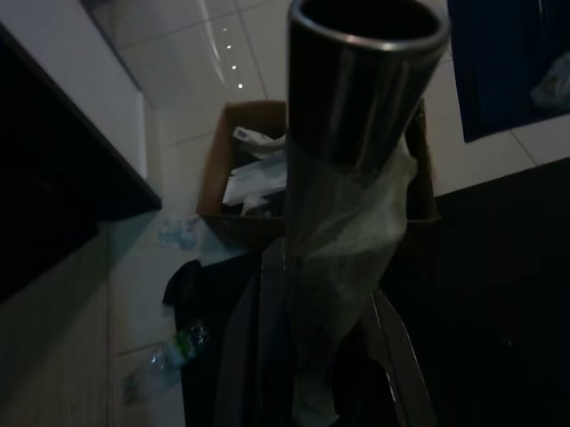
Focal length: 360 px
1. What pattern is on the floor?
Square tiles with thin grout lines
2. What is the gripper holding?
A shiny metal cylinder partly wrapped in plastic
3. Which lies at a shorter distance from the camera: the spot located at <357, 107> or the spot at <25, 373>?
The spot located at <357, 107>
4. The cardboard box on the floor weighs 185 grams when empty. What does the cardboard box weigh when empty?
The cardboard box weighs 185 grams when empty.
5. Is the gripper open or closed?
It looks partly open, with its jaws around an object.
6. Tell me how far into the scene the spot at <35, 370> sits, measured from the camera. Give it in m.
0.820 m
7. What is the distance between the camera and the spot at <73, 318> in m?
0.849 m
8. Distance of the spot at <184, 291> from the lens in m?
0.793 m
